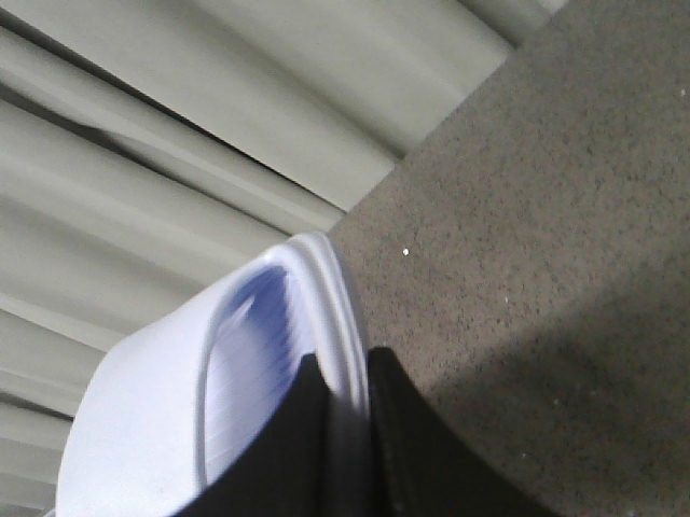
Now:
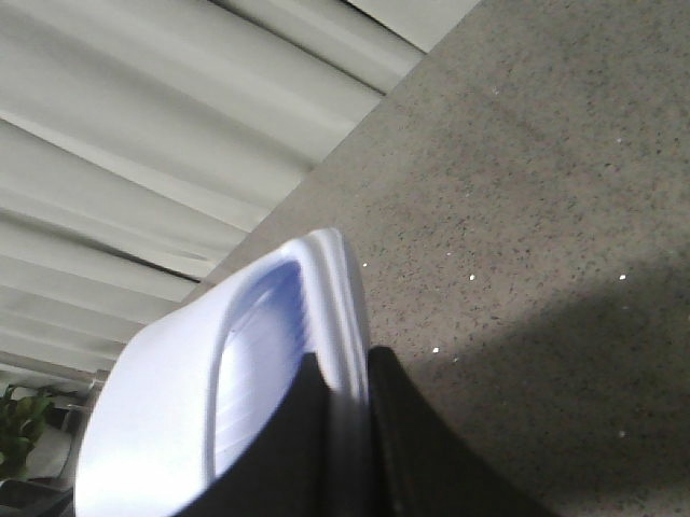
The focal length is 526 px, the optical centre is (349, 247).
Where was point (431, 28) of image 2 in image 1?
[348, 192]
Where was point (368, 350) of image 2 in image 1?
on the gripper
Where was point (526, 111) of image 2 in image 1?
[430, 270]
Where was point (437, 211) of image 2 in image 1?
hidden
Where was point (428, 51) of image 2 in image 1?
[347, 210]
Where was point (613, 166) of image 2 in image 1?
[503, 323]
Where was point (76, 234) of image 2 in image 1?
out of view
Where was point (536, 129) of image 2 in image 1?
[439, 287]
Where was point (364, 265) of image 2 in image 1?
hidden
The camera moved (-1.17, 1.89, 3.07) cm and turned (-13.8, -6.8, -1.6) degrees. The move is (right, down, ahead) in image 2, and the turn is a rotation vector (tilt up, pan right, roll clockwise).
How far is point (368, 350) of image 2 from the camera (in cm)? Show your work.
In image 1: it moves with the camera, so can't triangulate
Depth by eye ≈ 10.9 cm
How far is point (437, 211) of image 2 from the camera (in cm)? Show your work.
In image 1: hidden, so can't triangulate
Depth by eye ≈ 46.7 cm
